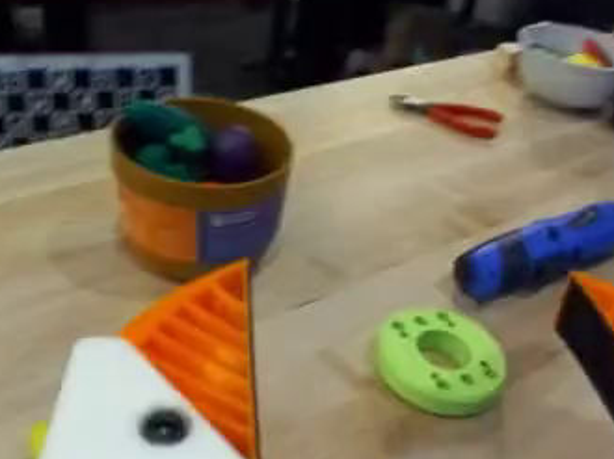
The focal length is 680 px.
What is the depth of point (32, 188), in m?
0.61
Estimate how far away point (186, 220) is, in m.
0.48
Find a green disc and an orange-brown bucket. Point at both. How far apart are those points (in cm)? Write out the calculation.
Green disc: pixel (443, 367), depth ≈ 48.2 cm
Orange-brown bucket: pixel (200, 227), depth ≈ 48.2 cm
Gap across the image ≈ 20.0 cm
Depth gap = 48.2 - 48.2 = 0.0 cm
Total distance = √(gap across the image² + depth gap²) = √(20.0² + 0.0²) = 20.0 cm
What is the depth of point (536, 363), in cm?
49.9
